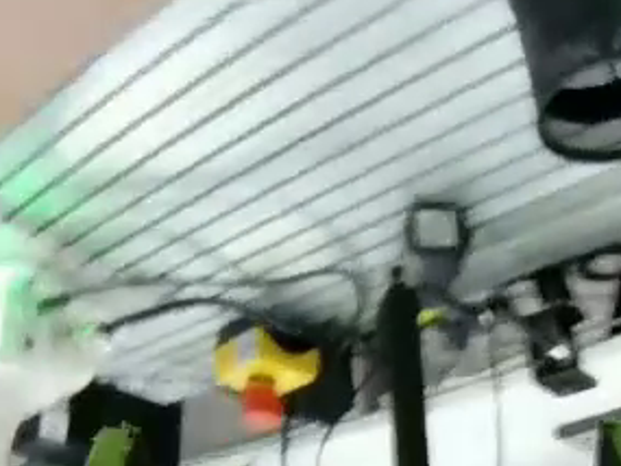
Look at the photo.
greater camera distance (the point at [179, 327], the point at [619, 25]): point at [179, 327]
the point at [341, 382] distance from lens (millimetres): 815
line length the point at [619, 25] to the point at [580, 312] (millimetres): 384
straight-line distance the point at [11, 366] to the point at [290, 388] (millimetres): 272
